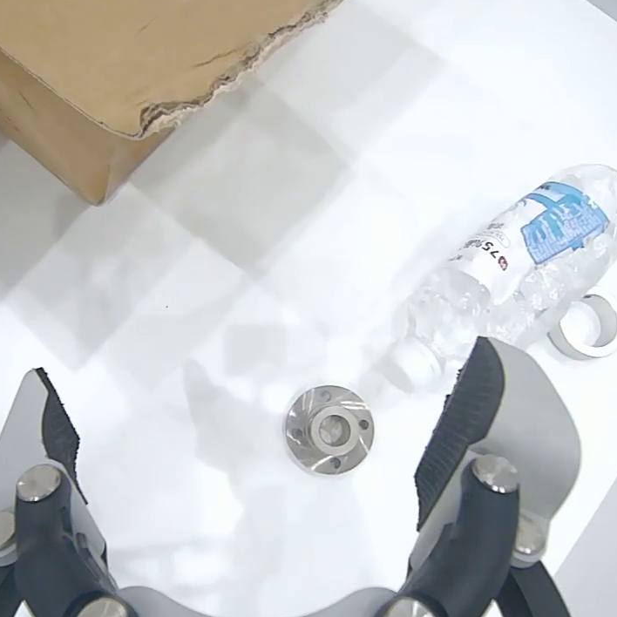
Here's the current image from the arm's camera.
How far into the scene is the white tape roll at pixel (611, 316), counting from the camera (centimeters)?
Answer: Estimated at 28.3cm.
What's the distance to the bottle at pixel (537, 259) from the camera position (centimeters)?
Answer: About 23.9cm.
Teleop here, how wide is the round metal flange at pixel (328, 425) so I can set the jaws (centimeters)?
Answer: Around 5.7cm, I'd say.
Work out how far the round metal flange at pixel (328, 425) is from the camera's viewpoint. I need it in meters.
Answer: Looks like 0.273m.
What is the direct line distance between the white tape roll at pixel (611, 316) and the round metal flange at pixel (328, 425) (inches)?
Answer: approx 8.2in
